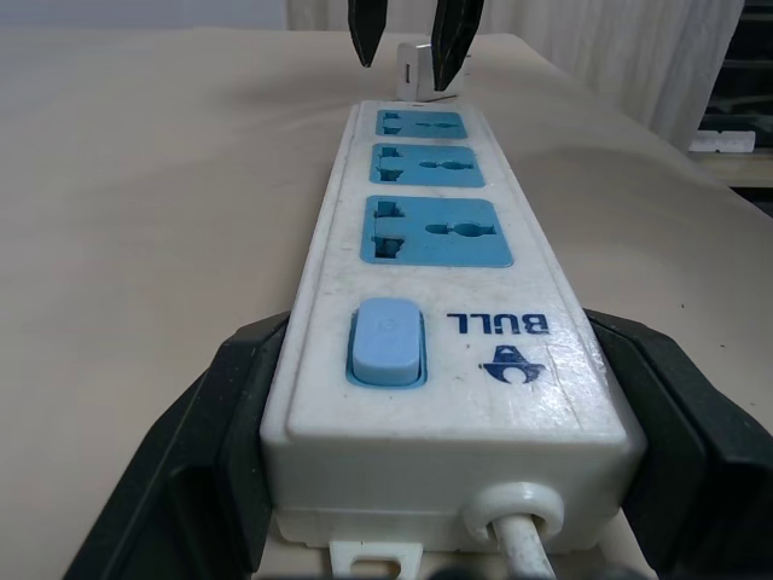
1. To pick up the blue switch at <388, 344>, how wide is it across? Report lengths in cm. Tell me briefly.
The blue switch at <388, 344> is roughly 1.1 centimetres across.
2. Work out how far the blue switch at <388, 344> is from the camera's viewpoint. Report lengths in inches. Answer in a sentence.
The range from the camera to the blue switch at <388, 344> is 3.0 inches.
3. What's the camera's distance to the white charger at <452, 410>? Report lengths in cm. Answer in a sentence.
Measured from the camera, the white charger at <452, 410> is 7.1 centimetres away.
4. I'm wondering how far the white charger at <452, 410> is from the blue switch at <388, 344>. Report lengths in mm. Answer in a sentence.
The estimated distance from the white charger at <452, 410> to the blue switch at <388, 344> is 14 millimetres.
